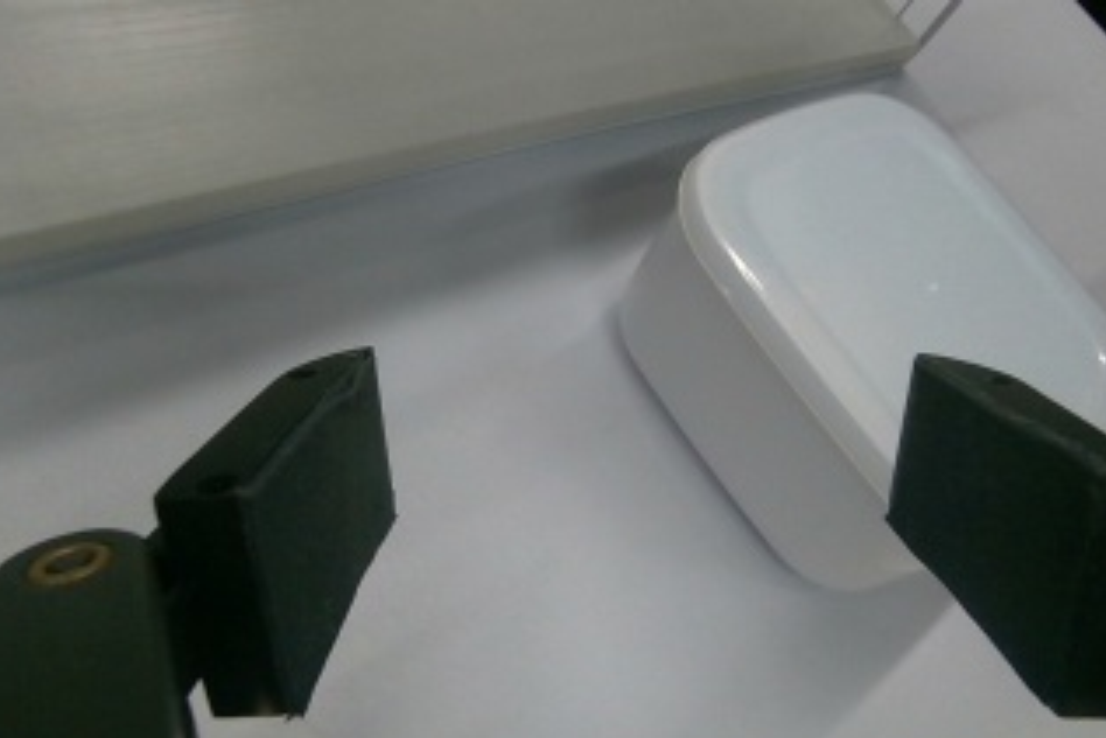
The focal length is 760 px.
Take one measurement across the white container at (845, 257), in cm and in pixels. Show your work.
True span: about 12.0 cm
Opposite edges: (700, 453), (1016, 216)
Span in pixels = sqrt((1016 - 700)^2 + (453 - 216)^2) = 395 px
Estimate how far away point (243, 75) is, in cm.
21.1
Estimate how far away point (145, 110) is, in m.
0.20
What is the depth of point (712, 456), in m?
0.22
